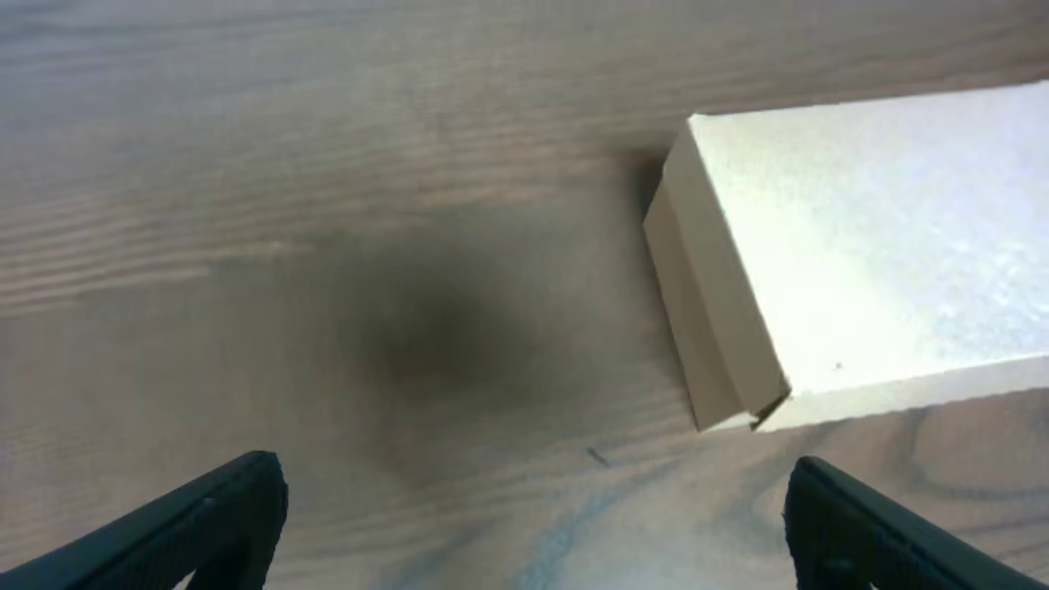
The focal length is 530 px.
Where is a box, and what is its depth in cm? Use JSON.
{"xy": [846, 220], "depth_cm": 23.0}
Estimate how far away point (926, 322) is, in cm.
20.9
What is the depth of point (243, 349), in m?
0.30
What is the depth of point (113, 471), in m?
0.28
